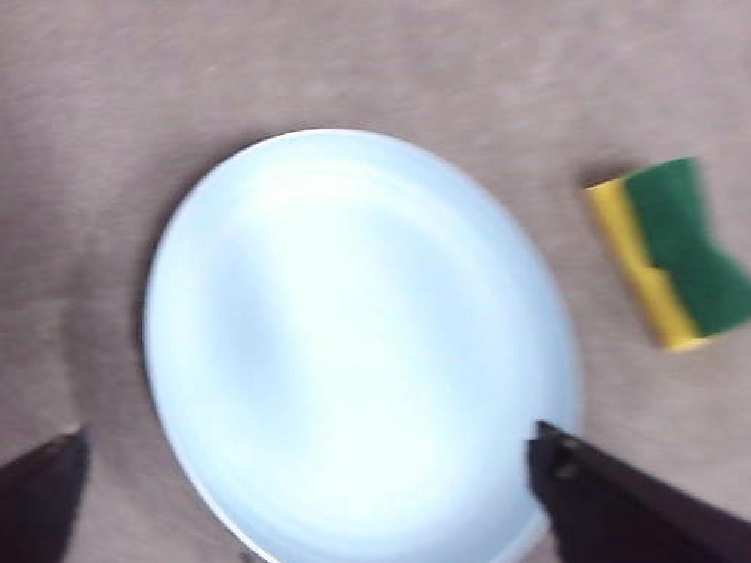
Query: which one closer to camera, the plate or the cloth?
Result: the plate
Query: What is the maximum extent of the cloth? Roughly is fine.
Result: roughly 0.10 metres
